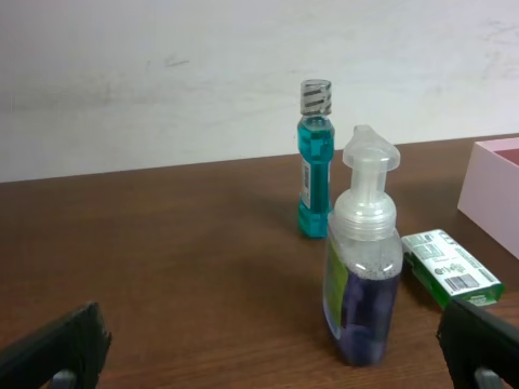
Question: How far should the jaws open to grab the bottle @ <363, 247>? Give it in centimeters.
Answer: 5.0cm

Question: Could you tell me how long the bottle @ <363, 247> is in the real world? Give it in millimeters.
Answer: 175mm

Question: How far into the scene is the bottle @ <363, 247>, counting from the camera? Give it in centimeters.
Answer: 23.2cm

